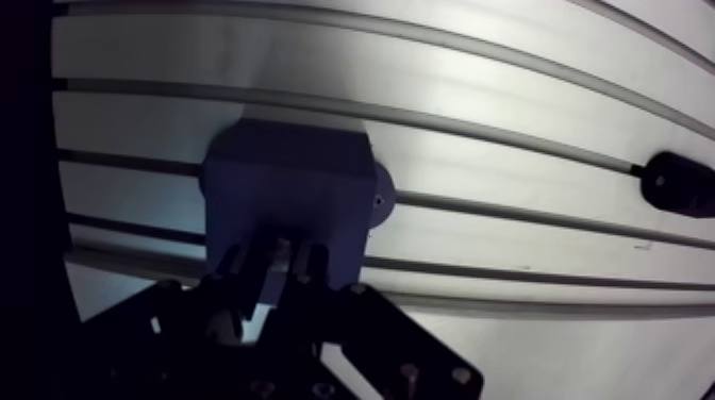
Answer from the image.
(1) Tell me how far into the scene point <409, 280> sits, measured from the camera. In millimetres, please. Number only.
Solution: 282
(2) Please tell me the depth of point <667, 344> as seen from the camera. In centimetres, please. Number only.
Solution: 32.6
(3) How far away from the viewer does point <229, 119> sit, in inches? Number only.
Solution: 8.9
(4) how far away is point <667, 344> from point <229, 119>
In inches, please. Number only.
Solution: 18.4
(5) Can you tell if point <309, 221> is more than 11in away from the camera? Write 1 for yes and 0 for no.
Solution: 0
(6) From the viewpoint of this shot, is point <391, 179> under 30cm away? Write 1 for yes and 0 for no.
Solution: 1
